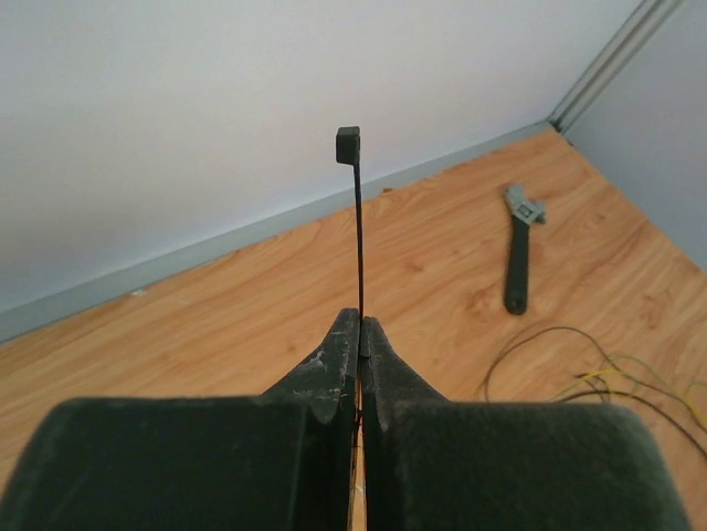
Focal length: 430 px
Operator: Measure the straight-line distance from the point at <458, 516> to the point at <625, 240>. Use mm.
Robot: 636 mm.
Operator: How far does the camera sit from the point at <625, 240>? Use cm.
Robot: 56.2 cm.
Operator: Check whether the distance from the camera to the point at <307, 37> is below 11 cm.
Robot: Nope.
